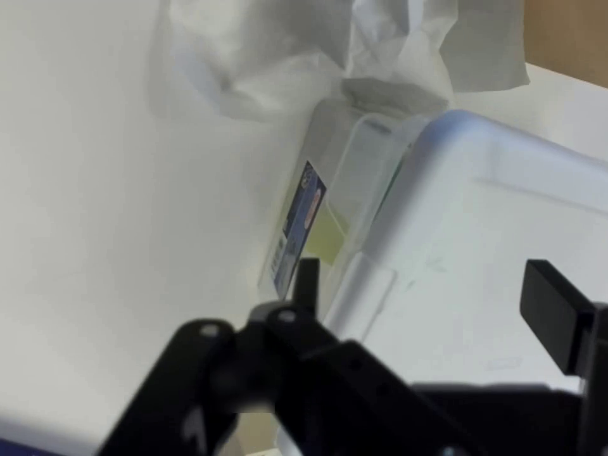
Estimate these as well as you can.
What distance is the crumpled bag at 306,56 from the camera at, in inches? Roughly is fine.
11 inches
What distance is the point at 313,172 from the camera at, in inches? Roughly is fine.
11 inches
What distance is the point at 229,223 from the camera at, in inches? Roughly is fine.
12 inches
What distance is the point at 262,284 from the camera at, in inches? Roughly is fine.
14 inches
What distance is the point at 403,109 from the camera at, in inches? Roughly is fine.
11 inches
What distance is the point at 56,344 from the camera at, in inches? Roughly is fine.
12 inches
